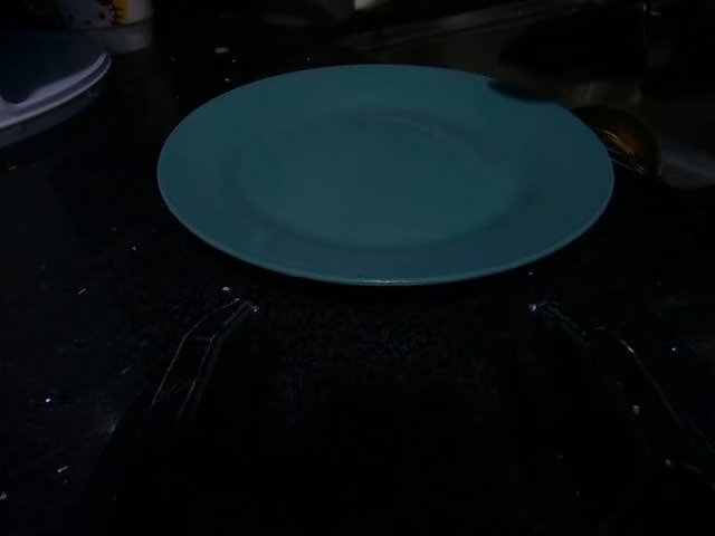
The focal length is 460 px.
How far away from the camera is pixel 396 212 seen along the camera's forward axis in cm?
21.3

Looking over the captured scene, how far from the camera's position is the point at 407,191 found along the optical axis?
22.6 cm

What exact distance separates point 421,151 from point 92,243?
17.1 cm

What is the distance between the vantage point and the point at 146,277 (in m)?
0.19

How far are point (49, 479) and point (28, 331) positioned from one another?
6.3cm

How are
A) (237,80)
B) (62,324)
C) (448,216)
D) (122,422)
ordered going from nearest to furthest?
(122,422) → (62,324) → (448,216) → (237,80)

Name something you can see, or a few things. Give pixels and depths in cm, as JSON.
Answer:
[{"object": "plate", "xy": [380, 169], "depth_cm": 24.1}]

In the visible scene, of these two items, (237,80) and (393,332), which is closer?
(393,332)

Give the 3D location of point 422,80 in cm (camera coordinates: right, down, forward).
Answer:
(4.0, -11.8, 30.0)

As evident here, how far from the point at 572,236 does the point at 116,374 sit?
0.17 m

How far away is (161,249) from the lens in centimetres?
20.0

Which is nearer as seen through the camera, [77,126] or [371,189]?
[371,189]

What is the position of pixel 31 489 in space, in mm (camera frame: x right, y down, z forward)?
(-89, 62, 123)

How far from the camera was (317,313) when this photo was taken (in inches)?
6.68

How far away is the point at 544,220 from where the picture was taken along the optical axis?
0.635ft

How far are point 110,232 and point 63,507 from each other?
125mm

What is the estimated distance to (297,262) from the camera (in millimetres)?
168

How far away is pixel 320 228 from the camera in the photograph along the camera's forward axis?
204 millimetres
